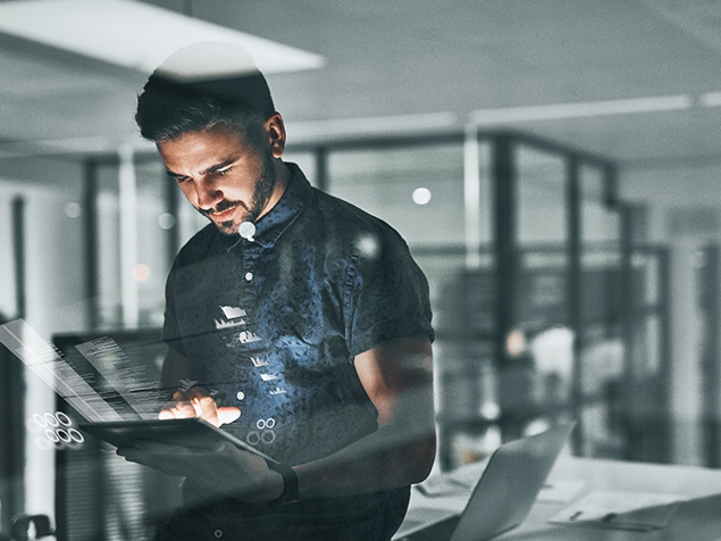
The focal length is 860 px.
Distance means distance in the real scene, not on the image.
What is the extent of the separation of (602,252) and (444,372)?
0.38 meters

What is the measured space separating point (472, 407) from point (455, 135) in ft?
1.79

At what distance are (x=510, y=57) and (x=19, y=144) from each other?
48.5 inches

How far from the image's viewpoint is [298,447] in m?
1.72

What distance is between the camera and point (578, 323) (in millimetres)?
1634

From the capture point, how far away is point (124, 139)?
1932 millimetres

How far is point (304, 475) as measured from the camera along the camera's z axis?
67.5 inches

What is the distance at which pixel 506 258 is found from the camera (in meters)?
1.68

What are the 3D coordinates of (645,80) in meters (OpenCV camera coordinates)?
(0.53, -0.35, 1.57)

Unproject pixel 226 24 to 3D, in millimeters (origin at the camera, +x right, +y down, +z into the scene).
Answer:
(-293, -538, 1876)

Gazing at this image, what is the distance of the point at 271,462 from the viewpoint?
1739 millimetres

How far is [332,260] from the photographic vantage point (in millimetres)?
1705

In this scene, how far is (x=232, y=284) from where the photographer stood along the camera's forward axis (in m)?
1.78

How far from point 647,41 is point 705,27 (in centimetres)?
10

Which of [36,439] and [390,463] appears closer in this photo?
[390,463]

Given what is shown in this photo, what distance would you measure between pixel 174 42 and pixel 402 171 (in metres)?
0.62

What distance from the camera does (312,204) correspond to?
5.71ft

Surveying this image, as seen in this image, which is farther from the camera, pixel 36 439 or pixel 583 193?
pixel 36 439

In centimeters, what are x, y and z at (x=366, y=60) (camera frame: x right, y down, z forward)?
(1, -44, 180)

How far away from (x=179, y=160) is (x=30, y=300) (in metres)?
0.63

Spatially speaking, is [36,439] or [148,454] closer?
[148,454]
